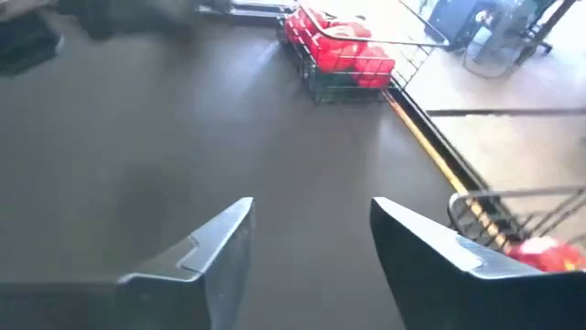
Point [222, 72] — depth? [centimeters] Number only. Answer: 50.6
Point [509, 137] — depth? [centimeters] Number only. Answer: 218.9
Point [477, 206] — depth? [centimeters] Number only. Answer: 42.2
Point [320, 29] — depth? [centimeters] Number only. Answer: 50.4
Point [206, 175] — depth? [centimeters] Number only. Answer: 36.3
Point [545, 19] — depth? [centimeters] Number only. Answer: 282.6
